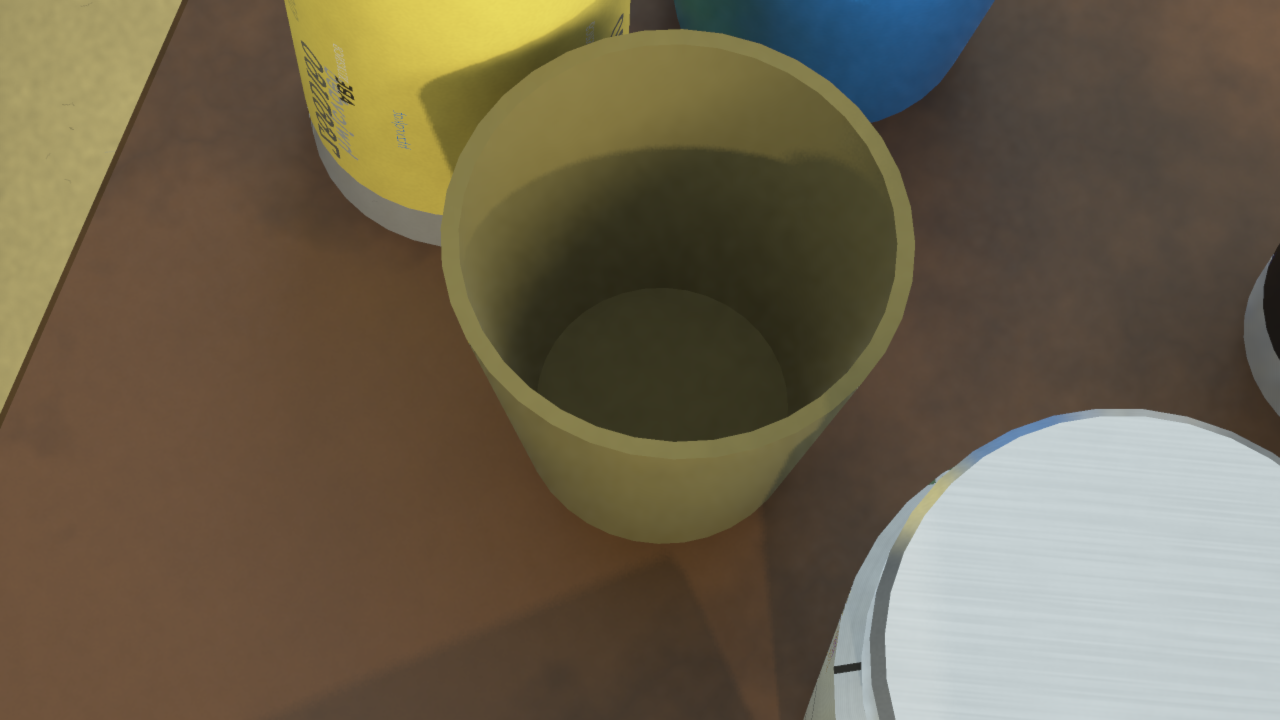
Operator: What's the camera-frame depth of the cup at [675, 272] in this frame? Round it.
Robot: 48 cm
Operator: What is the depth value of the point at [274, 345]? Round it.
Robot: 48 cm
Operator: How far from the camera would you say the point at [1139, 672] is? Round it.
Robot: 35 cm
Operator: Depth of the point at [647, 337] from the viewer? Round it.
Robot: 48 cm
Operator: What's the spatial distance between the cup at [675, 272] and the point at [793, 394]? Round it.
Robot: 3 cm
